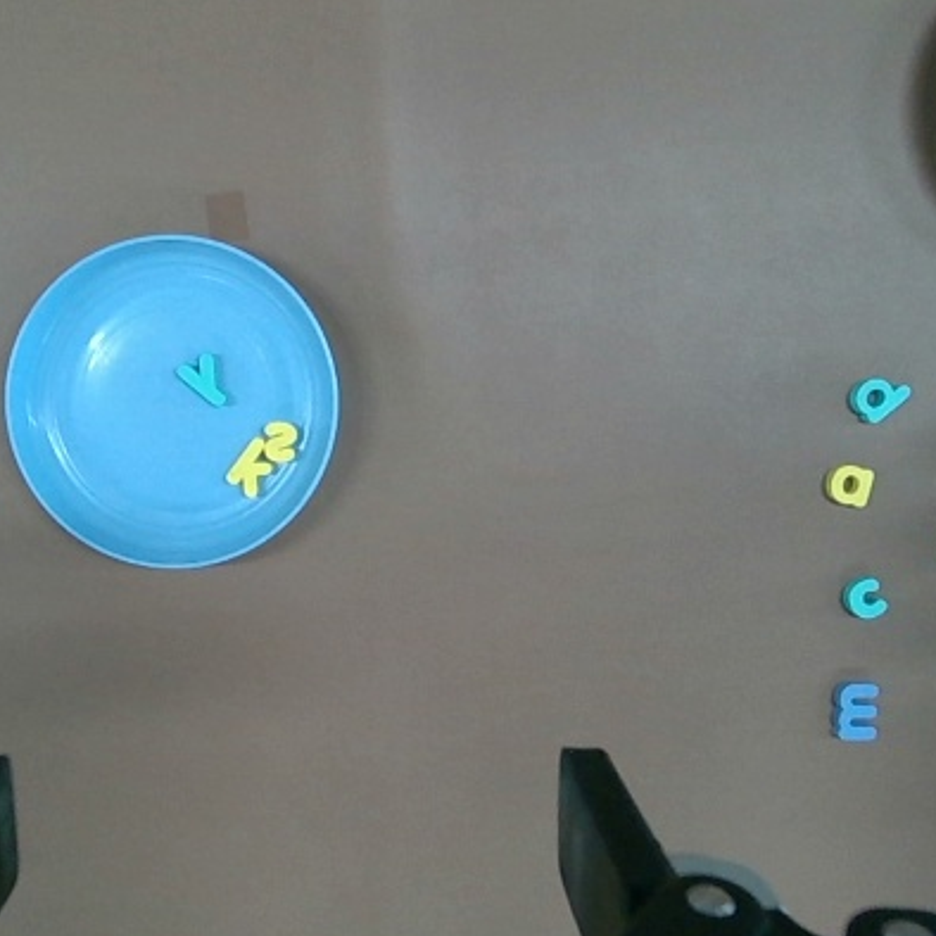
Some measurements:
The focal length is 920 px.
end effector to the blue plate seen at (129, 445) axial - 0.405 metres
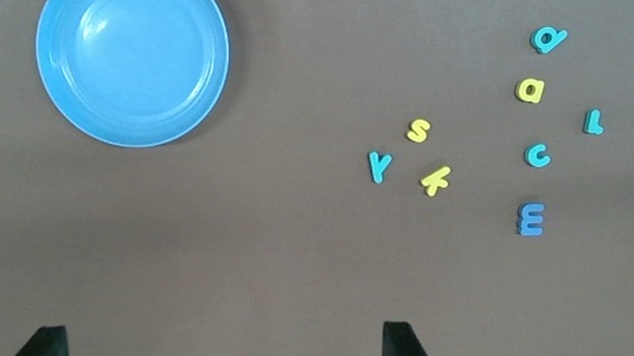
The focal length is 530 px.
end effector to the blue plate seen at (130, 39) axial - 0.405 metres
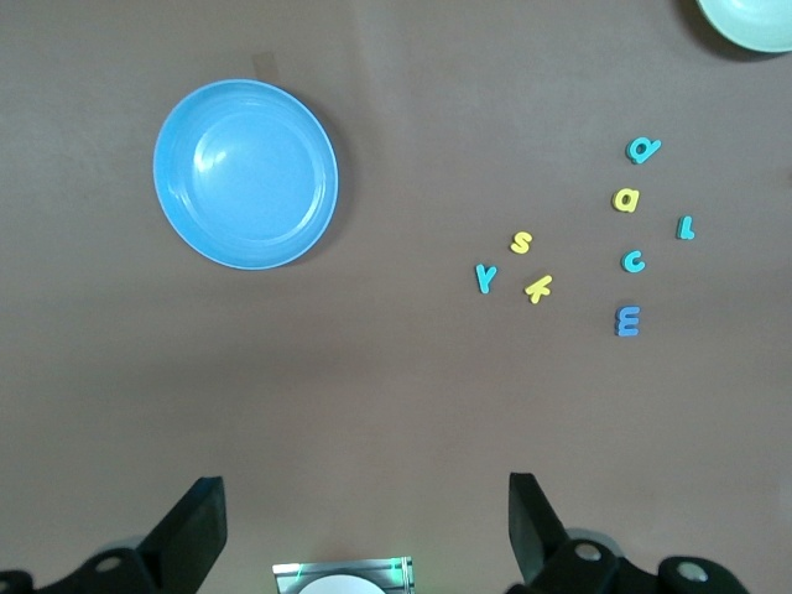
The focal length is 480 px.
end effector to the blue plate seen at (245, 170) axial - 0.380 metres
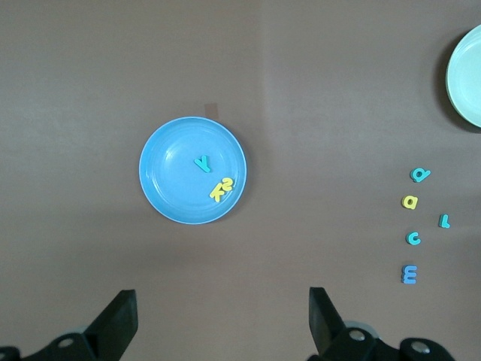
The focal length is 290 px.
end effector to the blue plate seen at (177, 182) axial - 0.396 metres
